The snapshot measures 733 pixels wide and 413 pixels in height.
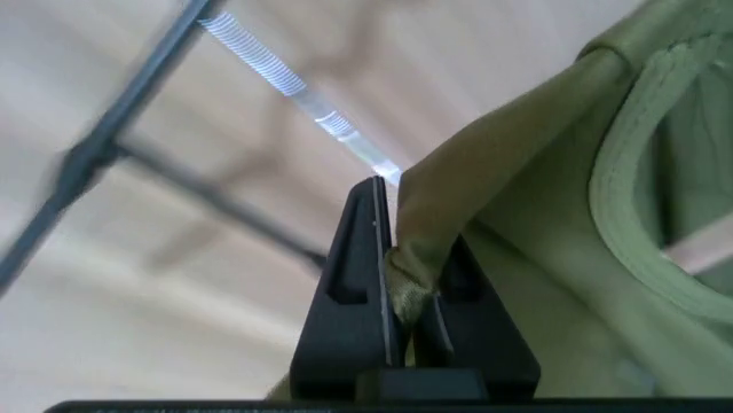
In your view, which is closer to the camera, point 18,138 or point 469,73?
point 18,138

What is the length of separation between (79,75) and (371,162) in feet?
1.454

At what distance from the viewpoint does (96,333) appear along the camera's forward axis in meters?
0.643

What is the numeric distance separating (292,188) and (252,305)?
250 mm

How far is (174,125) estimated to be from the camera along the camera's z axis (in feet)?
1.780

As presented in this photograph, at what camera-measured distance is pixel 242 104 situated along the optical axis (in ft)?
1.864

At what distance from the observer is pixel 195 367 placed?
30.20 inches

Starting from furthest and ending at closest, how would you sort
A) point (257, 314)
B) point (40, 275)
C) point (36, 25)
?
point (257, 314), point (40, 275), point (36, 25)

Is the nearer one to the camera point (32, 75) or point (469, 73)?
point (32, 75)

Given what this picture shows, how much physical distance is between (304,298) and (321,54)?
0.495 m

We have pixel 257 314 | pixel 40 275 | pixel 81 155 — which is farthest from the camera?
pixel 257 314

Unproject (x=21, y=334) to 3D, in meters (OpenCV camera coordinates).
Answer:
(-0.542, 0.205, 0.590)

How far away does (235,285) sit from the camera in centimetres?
70.3

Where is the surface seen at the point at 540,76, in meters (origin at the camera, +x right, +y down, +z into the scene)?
(0.366, -0.266, 0.769)

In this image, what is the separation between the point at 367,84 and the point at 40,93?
1.473 feet

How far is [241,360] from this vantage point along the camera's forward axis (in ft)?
2.696

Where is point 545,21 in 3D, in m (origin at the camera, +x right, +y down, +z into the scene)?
(0.351, -0.353, 0.713)

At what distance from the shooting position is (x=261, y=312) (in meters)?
0.752

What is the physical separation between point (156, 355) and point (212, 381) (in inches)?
5.80

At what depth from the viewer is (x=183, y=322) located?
71.5 cm

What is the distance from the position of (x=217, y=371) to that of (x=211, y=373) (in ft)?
0.040

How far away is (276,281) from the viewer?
2.482 feet
